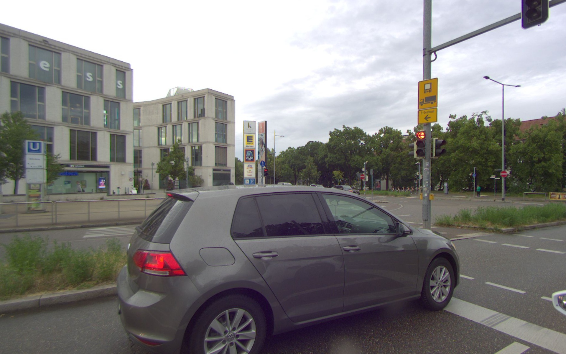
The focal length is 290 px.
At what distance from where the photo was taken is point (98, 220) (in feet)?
39.2

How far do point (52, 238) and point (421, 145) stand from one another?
2221 inches

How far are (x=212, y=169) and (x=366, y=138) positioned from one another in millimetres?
32361

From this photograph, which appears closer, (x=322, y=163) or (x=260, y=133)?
(x=260, y=133)

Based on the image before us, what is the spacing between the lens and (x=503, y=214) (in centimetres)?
1046

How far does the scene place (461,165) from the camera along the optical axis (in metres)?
48.5

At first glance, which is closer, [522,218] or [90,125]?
[522,218]

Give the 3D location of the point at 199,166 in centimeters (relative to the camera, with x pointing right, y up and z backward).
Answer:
(-1438, 209, -4884)

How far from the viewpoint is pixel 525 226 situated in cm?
1057

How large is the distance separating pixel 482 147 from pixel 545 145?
7844 millimetres

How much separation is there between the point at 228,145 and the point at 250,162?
1408 centimetres

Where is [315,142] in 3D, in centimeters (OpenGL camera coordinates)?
(763, 873, -7180)

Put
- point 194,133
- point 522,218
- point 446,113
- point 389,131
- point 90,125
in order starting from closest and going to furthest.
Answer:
1. point 446,113
2. point 522,218
3. point 90,125
4. point 194,133
5. point 389,131

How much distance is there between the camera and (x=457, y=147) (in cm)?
4903

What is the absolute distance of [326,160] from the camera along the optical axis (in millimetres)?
60950

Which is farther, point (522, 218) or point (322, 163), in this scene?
point (322, 163)

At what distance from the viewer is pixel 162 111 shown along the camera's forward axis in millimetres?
54166

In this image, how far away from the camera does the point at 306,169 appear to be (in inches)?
2357

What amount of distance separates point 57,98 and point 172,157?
20959 mm

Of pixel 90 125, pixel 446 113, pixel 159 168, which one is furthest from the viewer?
pixel 90 125

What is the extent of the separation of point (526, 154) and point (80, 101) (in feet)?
193

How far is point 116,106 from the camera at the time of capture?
3705 cm

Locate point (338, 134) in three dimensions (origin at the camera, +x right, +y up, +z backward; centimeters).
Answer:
(1180, 951, -6410)
